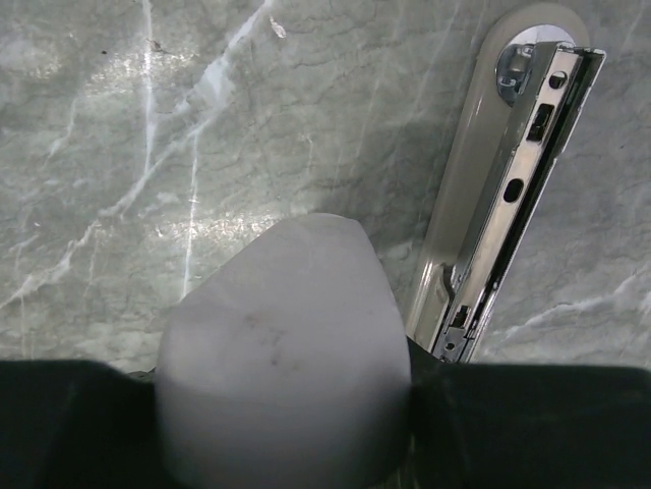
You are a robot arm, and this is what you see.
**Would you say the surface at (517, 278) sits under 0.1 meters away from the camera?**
No.

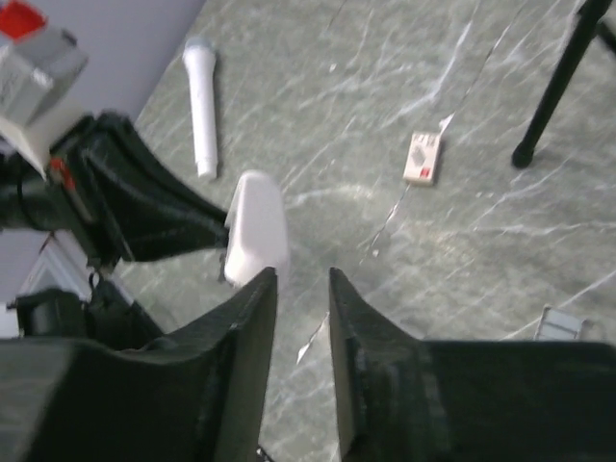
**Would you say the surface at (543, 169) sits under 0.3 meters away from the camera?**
No.

